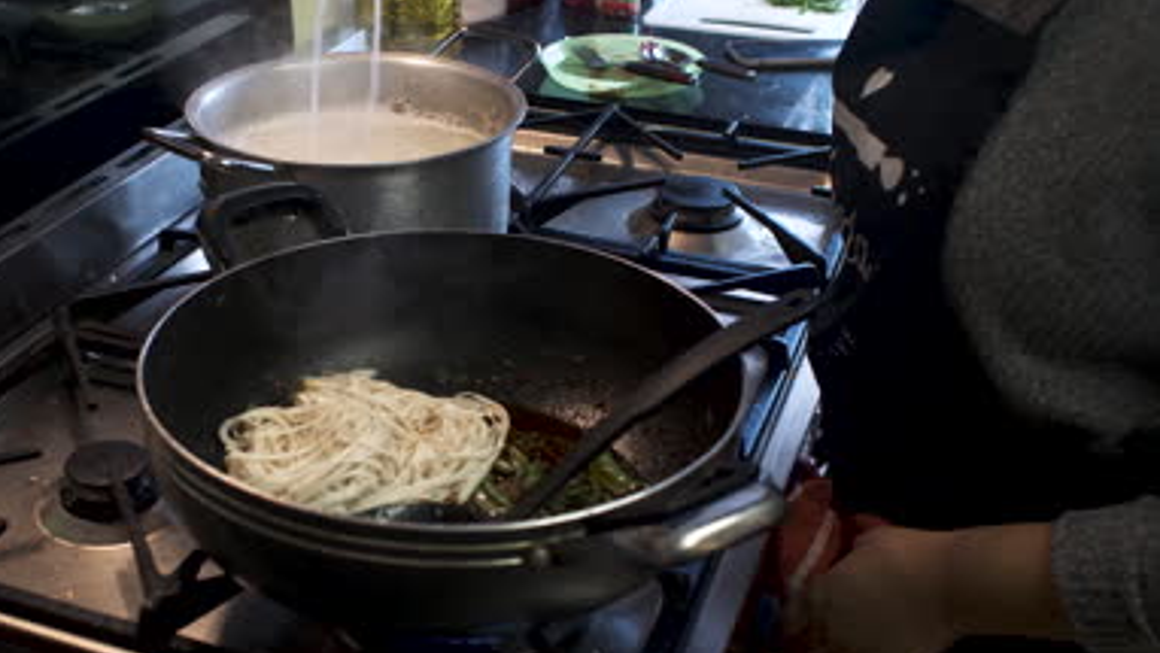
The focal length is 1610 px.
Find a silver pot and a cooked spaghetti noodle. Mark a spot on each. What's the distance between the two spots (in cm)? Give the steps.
Silver pot: pixel (381, 180), depth ≈ 98.3 cm
Cooked spaghetti noodle: pixel (365, 444), depth ≈ 89.7 cm
Offset across the image ≈ 15.7 cm
Depth offset = 98.3 − 89.7 = 8.6 cm
Distance = √(offset across the image² + depth offset²) = √(15.7² + 8.6²) = 17.9 cm
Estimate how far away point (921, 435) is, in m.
1.000
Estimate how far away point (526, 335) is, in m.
0.986
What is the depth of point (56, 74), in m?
1.142
